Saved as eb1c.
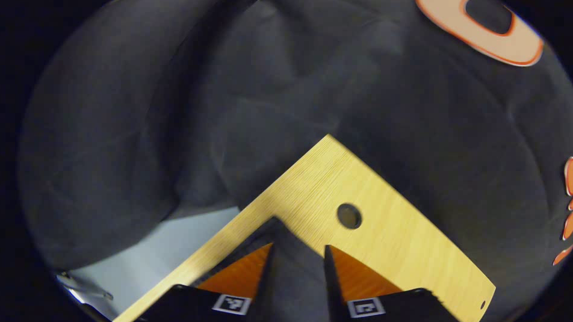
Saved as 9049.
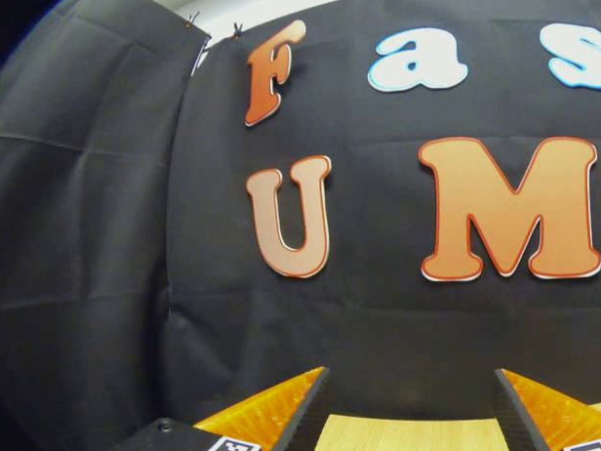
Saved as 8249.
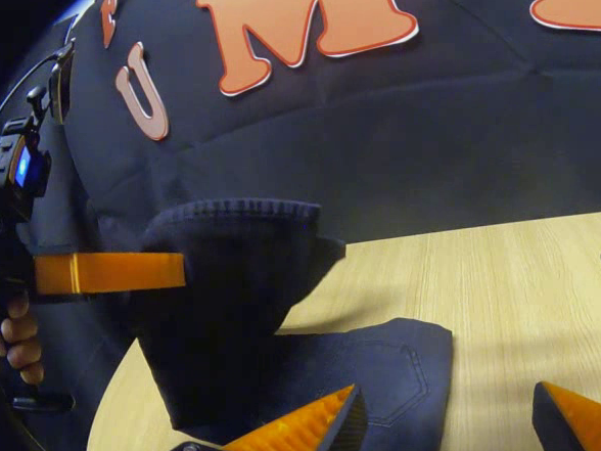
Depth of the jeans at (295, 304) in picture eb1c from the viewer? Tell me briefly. It's 0.209 m away.
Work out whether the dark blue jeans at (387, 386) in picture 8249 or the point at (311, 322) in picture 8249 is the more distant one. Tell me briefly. It's the point at (311, 322) in picture 8249.
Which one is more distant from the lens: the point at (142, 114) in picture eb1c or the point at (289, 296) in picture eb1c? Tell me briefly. The point at (142, 114) in picture eb1c.
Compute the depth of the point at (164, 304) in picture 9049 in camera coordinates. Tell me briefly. Maybe 0.894 m.
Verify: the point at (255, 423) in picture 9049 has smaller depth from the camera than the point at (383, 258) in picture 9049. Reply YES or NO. YES
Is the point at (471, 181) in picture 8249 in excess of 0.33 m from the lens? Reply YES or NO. NO
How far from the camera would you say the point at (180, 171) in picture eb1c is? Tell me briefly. Depth: 0.644 m.
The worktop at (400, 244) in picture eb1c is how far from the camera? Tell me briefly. Maybe 0.314 m.
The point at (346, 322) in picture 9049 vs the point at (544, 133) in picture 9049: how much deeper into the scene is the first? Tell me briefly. by 0.218 m
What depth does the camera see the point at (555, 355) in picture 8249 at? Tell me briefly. That's 0.124 m.
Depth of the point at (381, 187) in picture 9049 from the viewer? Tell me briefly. I'd say 0.660 m.
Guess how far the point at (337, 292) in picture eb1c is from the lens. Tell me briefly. Maybe 0.075 m.
